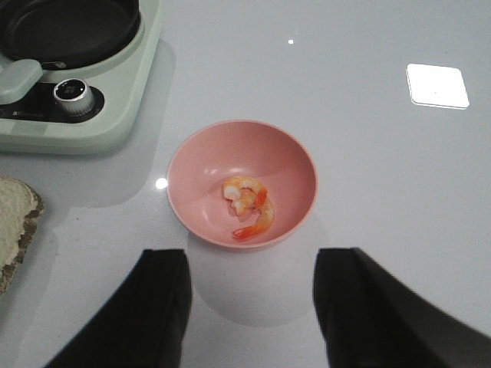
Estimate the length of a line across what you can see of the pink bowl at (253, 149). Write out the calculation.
True span ≈ 13.1 cm
Edges: (168, 185), (317, 185)
Span in the image = 317 - 168 = 149 px
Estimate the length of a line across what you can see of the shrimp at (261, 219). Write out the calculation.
True span ≈ 4.4 cm
Edges: (241, 239), (274, 207)
Span in the image = sqrt((274 - 241)^2 + (239 - 207)^2) = 46 px
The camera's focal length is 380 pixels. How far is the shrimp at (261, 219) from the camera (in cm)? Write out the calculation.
Distance from the camera = focal length * true span / span in the image = 380 * 4.4 / 46 = 36.3 cm
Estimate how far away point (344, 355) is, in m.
0.085
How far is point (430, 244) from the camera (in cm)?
36.7
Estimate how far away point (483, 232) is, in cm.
37.6
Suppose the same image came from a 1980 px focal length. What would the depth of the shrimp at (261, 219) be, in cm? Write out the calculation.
Distance from the camera = focal length * true span / span in the image = 1980 * 4.4 / 46 = 189.4 cm
